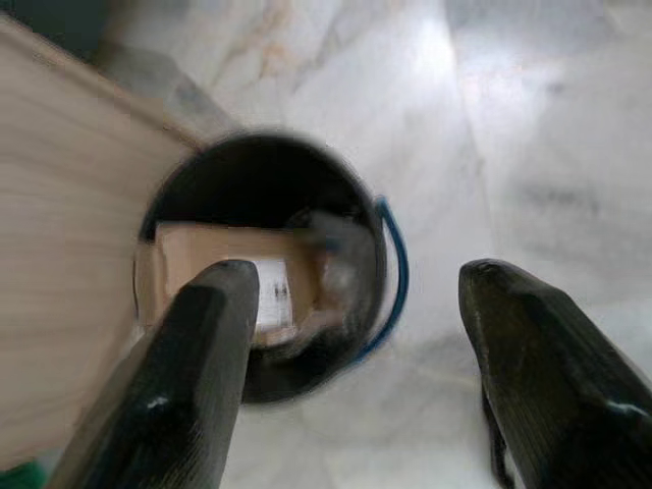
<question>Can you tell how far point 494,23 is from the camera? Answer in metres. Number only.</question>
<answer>0.663</answer>
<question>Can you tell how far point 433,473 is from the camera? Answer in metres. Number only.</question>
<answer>0.612</answer>
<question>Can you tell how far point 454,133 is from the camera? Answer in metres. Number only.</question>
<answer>0.659</answer>
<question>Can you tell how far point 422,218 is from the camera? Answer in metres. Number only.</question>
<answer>0.656</answer>
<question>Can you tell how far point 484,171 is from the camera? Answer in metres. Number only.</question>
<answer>0.642</answer>
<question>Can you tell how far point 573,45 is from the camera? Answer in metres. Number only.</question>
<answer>0.632</answer>
